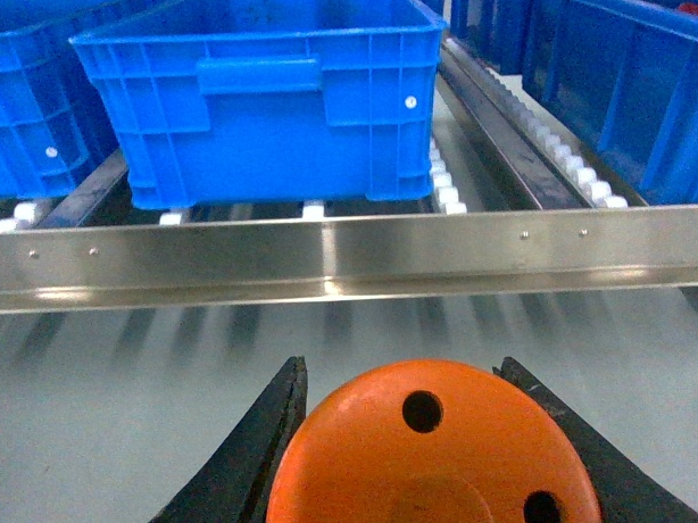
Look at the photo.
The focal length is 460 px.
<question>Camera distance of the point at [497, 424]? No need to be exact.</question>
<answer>The depth is 0.07 m.</answer>
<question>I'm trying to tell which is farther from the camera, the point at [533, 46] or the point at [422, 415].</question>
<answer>The point at [533, 46], by depth.</answer>
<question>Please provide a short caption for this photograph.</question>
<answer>Gripper facing blue crates on a roller rack</answer>
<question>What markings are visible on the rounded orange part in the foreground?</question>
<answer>Dark round holes</answer>
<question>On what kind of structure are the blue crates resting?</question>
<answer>A metal rack with rollers</answer>
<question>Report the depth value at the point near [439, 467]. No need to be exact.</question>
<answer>Close to 0.06 m.</answer>
